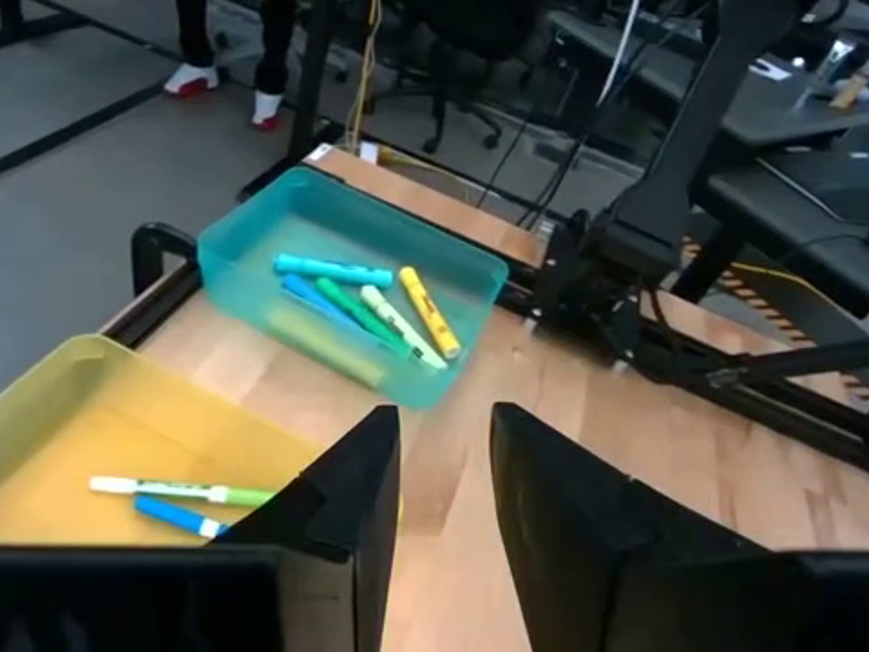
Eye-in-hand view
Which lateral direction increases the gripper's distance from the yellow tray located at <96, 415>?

right

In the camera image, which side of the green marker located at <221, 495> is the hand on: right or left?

right

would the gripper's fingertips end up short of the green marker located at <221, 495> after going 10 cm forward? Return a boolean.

true

